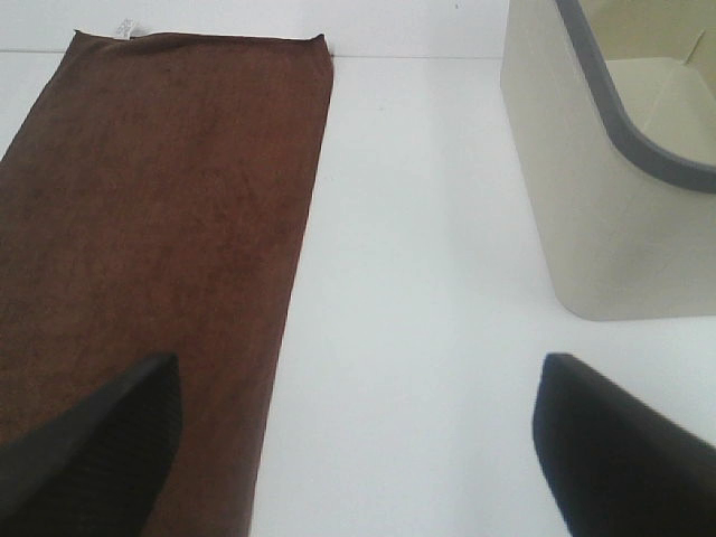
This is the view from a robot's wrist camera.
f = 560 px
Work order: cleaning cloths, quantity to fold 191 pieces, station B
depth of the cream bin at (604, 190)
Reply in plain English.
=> The depth is 348 millimeters.
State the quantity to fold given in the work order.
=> 191 pieces
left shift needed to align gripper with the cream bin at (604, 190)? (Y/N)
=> N
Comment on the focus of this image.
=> The cloth and bin are fairly clear, while the dark gripper fingers in the foreground are blurry.
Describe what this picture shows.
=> A brown cloth lies flat on a white surface with a cream bin with a dark rim to its right, and two dark, blurry gripper fingers reach in from the bottom corners.
